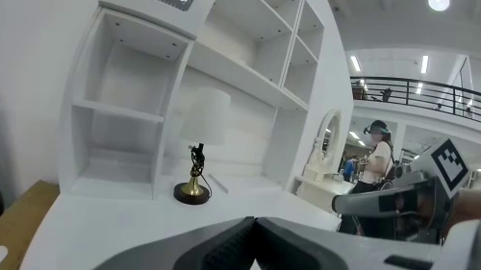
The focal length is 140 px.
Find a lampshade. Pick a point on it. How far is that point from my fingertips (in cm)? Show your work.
Where the fingertips would meet: at (266, 216), depth ≈ 11.0 cm
Lampshade: at (205, 122), depth ≈ 42.1 cm
Forward = object depth − fingertip depth = 42.1 − 11.0 = 31.1 cm
Right of the fingertips ≈ -16.3 cm
Down from the fingertips ≈ -13.7 cm
Distance = √(forward² + right² + down²) = √(31.1² + (-16.3)² + (-13.7)²) = 37.7 cm
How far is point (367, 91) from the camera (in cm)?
377.4
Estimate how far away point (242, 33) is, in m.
0.66
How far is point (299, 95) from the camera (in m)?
0.86
